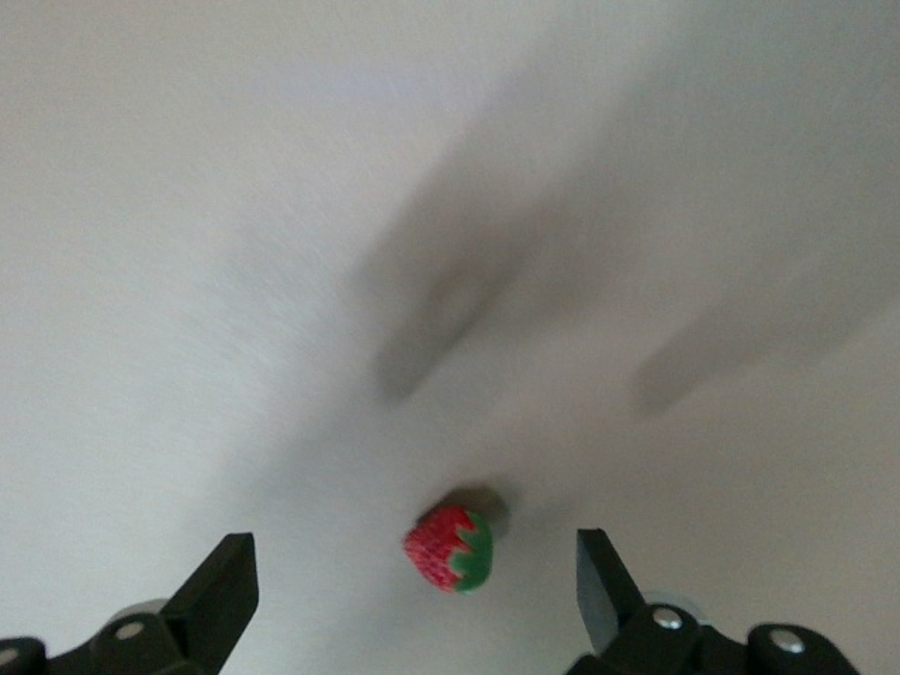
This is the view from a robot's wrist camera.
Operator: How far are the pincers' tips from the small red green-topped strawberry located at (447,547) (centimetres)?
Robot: 4.0 cm
